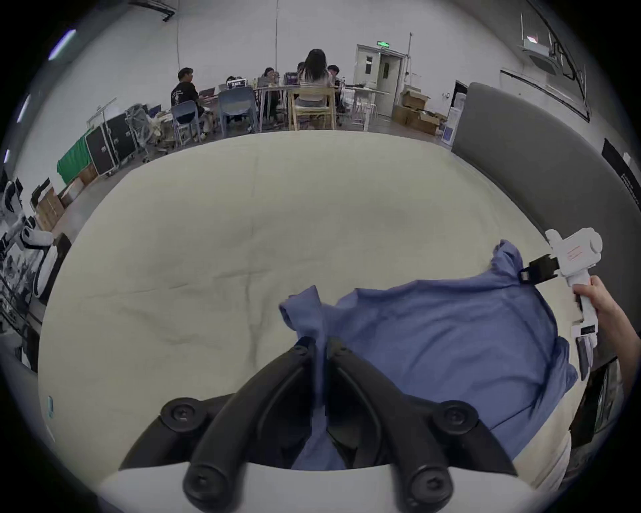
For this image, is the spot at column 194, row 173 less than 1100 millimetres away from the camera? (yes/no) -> Yes.
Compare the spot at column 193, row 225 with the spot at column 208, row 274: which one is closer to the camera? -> spot at column 208, row 274
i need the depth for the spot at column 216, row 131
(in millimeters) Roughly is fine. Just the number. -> 2815
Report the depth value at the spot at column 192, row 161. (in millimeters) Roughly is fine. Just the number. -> 591
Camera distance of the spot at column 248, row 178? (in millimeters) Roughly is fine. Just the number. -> 467
